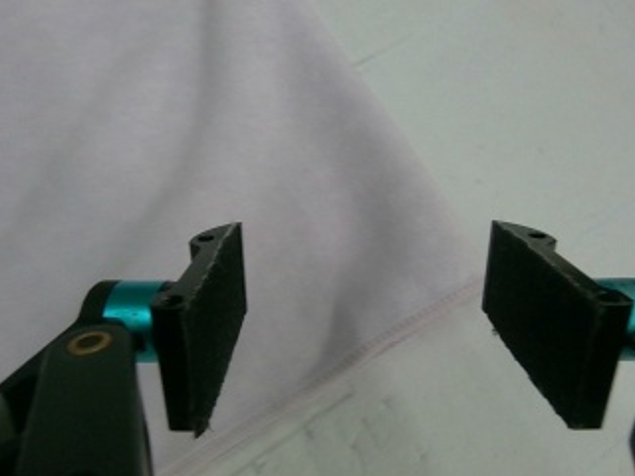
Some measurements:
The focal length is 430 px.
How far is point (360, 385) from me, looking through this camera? The depth is 17.4 cm.
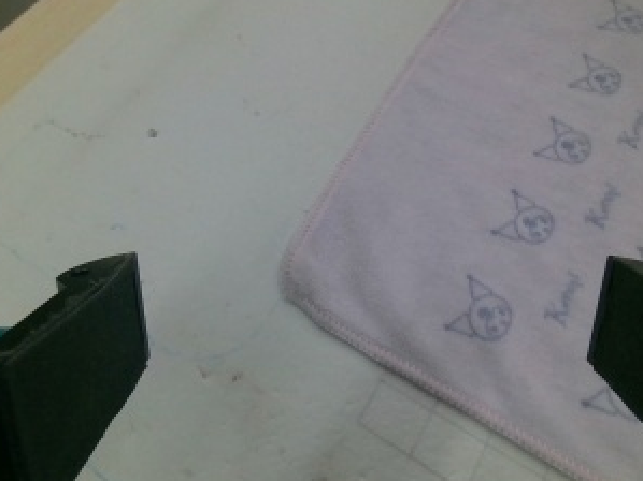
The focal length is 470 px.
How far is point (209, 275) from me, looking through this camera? The depth is 21.9 cm.
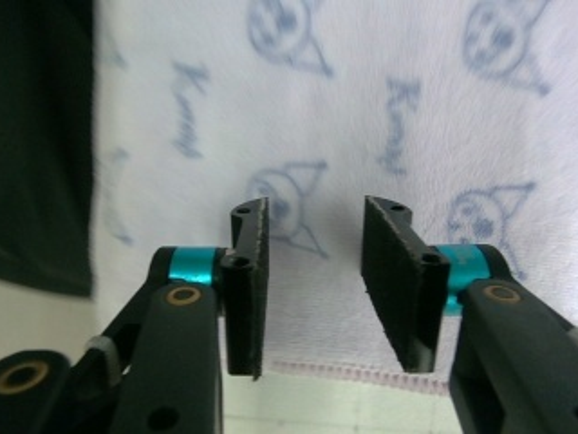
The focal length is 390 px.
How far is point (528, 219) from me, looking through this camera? The depth is 14.2 cm.
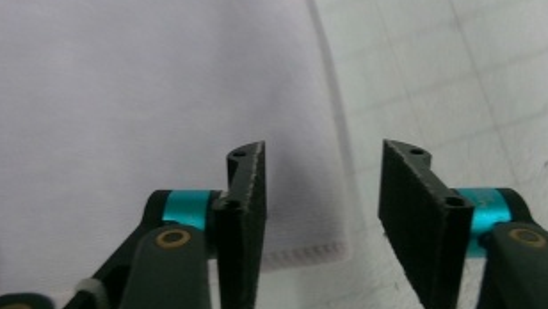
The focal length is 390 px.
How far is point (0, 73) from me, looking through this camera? The depth is 16.0 cm.
